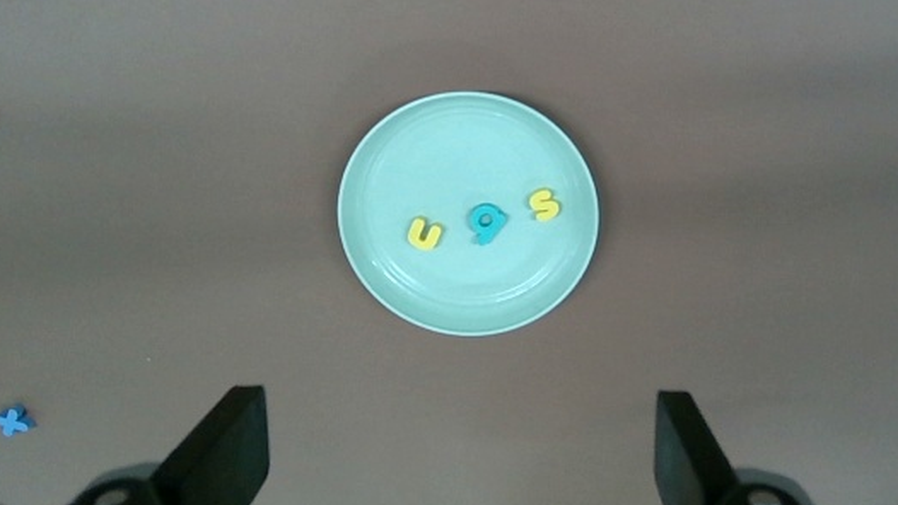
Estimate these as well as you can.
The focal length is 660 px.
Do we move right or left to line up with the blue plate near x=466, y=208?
left

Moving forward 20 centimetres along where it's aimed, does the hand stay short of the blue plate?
yep

